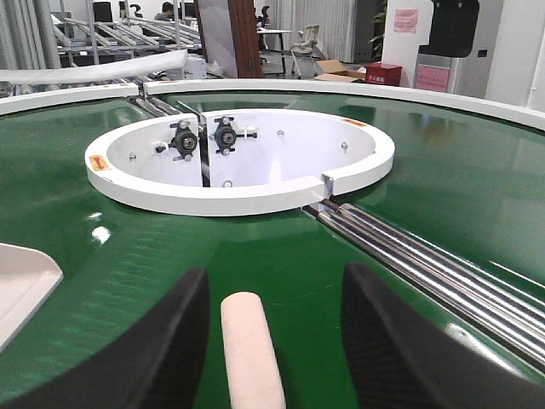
Query: Can you measure the spot at pixel x=289, y=213 to the spot at pixel x=94, y=160 in cm? Leave out the unit.
Result: 38
Query: Which has more distance from the camera: the spot at pixel x=289, y=213 or the spot at pixel x=390, y=396?
Result: spot at pixel x=289, y=213
Query: Give me the depth of the spot at pixel x=94, y=160. Give it in cm. Leave out the unit.
Result: 78
Query: Is the spot at pixel x=326, y=375 farther from the camera than the spot at pixel x=219, y=27, or is it the other way around?
Result: spot at pixel x=219, y=27
Query: I'm wondering how far the spot at pixel x=390, y=396 is from the spot at pixel x=219, y=27. Give it in cm. Leave out the unit.
Result: 225
Query: From the camera's viewpoint, is the spot at pixel x=500, y=55 closer in than the spot at pixel x=315, y=124? (yes/no)
Result: No
Query: How far is the spot at pixel x=326, y=375 from the spot at pixel x=315, y=124 in cm? Leave out the unit.
Result: 82
